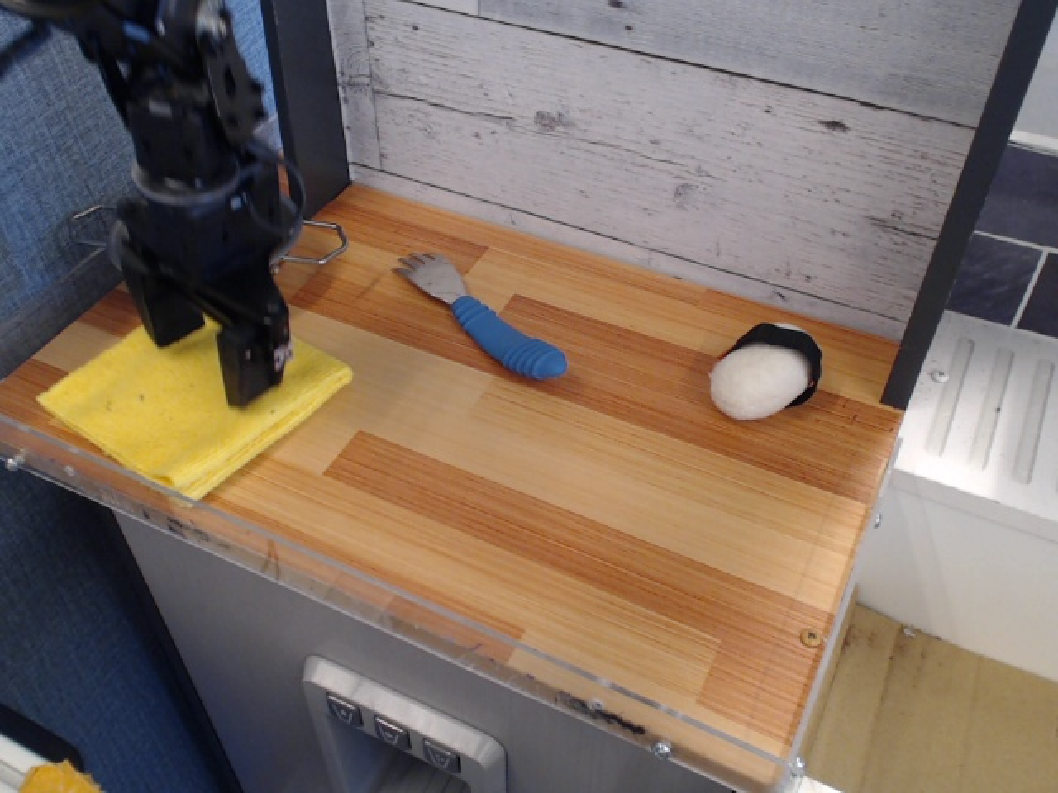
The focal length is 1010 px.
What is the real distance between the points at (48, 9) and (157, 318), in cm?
20.9
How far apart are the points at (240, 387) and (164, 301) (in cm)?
6.4
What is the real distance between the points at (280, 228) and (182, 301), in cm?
7.2
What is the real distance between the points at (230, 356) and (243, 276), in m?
0.03
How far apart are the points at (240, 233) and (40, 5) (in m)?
0.15
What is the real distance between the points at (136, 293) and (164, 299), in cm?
1.3
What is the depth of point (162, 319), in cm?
47.2
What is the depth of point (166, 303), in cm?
46.7
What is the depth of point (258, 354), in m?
0.43
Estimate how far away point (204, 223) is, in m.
0.40
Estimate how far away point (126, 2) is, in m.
0.30
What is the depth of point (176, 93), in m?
0.37
